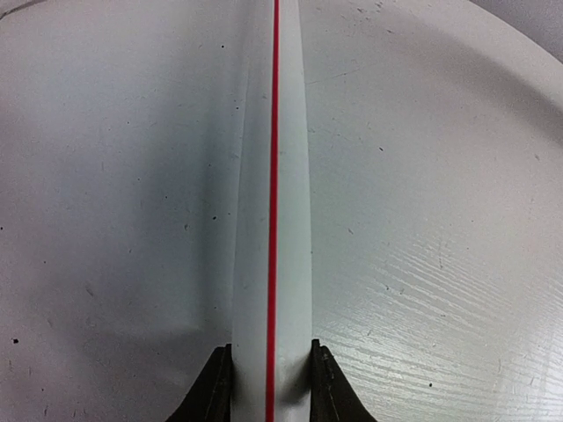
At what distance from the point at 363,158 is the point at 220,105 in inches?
3.22

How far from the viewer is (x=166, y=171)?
13.9cm

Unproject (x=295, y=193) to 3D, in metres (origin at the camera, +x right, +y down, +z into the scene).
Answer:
(0.008, -0.005, 0.120)

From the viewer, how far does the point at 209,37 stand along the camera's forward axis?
0.591 ft

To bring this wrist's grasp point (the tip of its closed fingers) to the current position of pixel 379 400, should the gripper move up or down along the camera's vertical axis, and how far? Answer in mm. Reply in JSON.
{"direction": "down", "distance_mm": 31}

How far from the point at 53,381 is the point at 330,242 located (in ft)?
0.484

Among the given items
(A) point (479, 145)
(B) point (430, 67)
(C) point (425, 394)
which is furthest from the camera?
(B) point (430, 67)

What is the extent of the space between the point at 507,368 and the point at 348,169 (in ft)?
0.455

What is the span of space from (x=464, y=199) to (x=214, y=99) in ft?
0.489

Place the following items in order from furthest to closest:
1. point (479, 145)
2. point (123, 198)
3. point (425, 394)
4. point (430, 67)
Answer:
point (430, 67) → point (479, 145) → point (123, 198) → point (425, 394)

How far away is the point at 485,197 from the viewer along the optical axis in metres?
0.144

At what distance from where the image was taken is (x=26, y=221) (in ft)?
0.408

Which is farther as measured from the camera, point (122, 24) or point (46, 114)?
point (122, 24)

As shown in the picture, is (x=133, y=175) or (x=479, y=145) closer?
(x=133, y=175)

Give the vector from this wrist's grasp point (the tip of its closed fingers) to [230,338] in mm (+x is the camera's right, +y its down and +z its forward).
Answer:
(-18, 2, 18)

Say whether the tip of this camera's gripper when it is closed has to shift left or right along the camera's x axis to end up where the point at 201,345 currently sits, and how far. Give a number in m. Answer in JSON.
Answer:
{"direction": "left", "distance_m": 0.030}

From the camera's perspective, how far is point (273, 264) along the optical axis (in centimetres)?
10.4

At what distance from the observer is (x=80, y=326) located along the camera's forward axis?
0.108 meters

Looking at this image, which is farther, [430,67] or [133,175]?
[430,67]

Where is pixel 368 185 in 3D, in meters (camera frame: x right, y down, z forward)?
(0.046, -0.010, 0.142)

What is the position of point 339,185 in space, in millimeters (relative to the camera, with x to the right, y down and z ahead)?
(32, -9, 141)

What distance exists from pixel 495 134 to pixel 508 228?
2.75 inches

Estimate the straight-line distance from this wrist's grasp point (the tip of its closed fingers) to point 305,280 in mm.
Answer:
30

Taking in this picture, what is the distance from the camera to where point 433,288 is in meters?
0.123

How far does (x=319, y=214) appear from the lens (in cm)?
13.5

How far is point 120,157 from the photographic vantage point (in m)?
0.141

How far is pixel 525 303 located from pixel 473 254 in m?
0.049
